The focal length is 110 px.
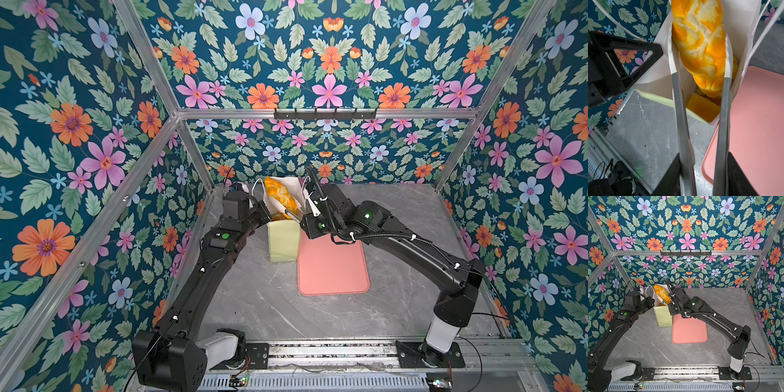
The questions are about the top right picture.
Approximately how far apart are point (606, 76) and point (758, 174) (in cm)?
39.4

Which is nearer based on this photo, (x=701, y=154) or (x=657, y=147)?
(x=701, y=154)

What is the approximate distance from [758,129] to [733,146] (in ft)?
0.293

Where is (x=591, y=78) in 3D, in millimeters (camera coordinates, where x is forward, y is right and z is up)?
(109, -80, 16)

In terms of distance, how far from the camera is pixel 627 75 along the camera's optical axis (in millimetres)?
149

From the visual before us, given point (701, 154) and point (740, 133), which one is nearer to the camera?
point (740, 133)

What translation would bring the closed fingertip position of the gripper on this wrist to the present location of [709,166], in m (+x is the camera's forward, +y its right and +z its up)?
(0.249, 0.062, -0.152)

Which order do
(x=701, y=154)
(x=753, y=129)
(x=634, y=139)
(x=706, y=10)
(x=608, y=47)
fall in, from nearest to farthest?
(x=706, y=10)
(x=608, y=47)
(x=753, y=129)
(x=701, y=154)
(x=634, y=139)

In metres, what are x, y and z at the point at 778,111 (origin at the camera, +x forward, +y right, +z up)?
(0.298, 0.282, -0.040)

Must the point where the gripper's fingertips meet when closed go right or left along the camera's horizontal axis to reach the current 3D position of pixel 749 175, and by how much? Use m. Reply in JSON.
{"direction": "right", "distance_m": 0.165}

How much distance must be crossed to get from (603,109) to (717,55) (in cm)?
62.8

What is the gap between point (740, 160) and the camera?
1.020ft

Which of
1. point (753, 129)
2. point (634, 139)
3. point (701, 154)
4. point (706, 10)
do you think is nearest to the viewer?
point (706, 10)

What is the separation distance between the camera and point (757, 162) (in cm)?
29.2

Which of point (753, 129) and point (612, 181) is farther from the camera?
point (612, 181)

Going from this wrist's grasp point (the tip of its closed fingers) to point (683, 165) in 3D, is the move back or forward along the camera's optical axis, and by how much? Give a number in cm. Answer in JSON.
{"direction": "back", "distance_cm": 1.9}

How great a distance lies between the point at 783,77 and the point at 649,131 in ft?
1.699

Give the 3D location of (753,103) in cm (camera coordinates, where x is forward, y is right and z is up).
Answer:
(33.1, 22.1, -1.7)

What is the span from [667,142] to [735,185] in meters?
0.391

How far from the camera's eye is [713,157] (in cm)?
34.4

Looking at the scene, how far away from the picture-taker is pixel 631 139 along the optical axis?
0.495 metres

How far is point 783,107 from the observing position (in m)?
0.294

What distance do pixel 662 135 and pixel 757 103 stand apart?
358 mm

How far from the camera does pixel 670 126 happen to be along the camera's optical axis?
0.439 meters

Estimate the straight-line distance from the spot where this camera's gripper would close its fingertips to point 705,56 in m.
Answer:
0.104

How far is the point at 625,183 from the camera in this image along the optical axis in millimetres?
413

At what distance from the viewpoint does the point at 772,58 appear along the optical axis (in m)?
0.344
